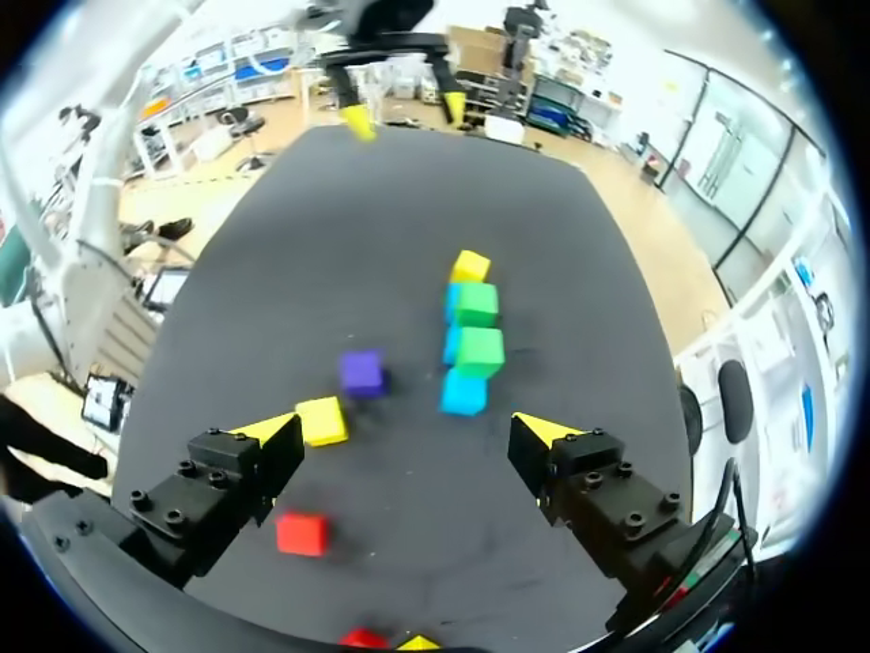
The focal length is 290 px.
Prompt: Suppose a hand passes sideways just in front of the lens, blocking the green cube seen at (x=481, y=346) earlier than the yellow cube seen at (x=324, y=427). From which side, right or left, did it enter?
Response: right

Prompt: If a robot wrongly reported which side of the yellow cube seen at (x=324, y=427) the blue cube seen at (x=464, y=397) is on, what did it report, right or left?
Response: left

